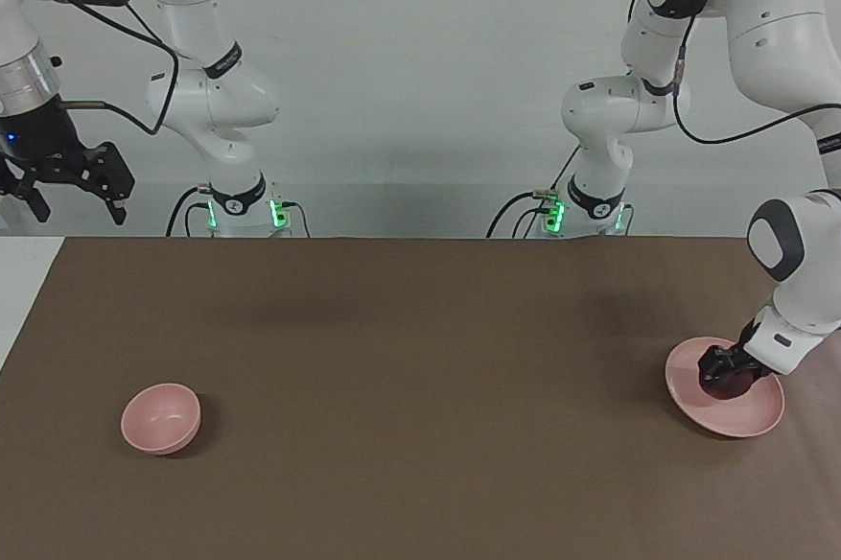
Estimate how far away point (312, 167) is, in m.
1.855
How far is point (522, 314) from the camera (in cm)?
113.2
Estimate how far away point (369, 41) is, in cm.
154.5
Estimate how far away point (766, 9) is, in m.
0.730
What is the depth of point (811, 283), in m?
0.715
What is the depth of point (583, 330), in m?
1.106
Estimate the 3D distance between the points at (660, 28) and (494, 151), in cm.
89.0
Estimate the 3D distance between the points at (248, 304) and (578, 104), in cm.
73.6
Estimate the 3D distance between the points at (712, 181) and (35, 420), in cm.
199.7
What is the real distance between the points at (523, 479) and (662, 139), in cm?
136.6
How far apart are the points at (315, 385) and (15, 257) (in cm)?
70.1
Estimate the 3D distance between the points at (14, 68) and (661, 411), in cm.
98.2
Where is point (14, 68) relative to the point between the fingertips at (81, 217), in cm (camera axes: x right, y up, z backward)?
4.1, 9.3, 18.4
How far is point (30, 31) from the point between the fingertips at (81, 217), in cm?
22.7
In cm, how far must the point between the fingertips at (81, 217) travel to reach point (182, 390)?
34.7
